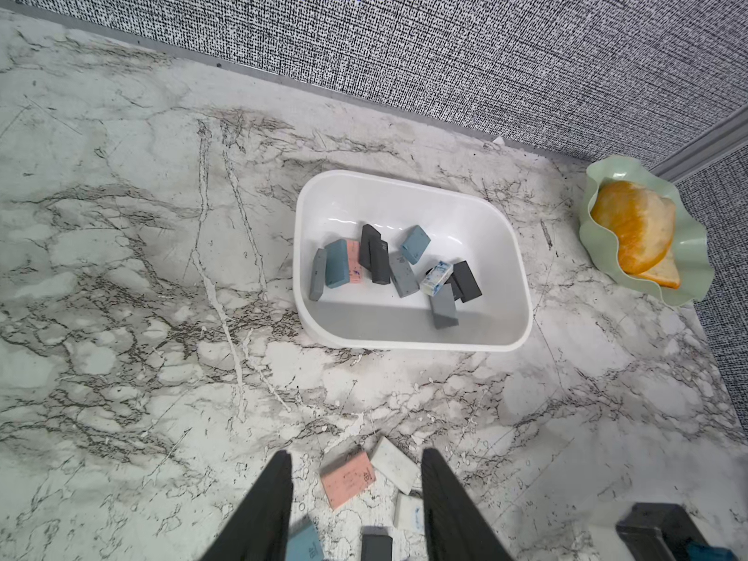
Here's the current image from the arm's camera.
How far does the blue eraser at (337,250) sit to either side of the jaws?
1.4 cm left.
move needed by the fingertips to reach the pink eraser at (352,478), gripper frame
0.1 cm right, 16.9 cm down, 10.7 cm forward.
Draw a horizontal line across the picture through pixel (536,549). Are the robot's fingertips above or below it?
Above.
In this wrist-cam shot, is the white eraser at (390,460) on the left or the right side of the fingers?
Right.
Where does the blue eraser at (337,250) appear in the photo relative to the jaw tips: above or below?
Above.
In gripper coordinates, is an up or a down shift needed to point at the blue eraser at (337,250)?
Down.
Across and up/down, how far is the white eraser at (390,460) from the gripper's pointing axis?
3.4 cm right, 16.9 cm down.
